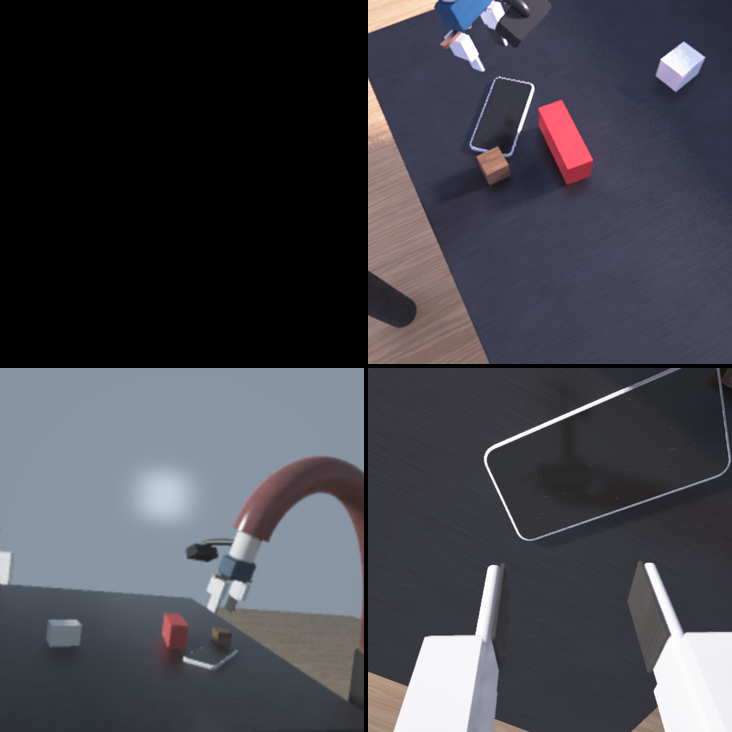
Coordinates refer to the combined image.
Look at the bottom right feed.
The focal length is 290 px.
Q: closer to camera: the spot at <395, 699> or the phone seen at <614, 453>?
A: the phone seen at <614, 453>
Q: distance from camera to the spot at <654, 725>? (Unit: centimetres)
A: 145.5cm
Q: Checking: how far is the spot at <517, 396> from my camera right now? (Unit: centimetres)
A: 18.1cm
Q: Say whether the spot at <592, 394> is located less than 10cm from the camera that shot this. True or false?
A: false
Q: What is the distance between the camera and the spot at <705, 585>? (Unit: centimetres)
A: 23.4cm
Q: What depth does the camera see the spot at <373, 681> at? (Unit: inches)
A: 55.4in
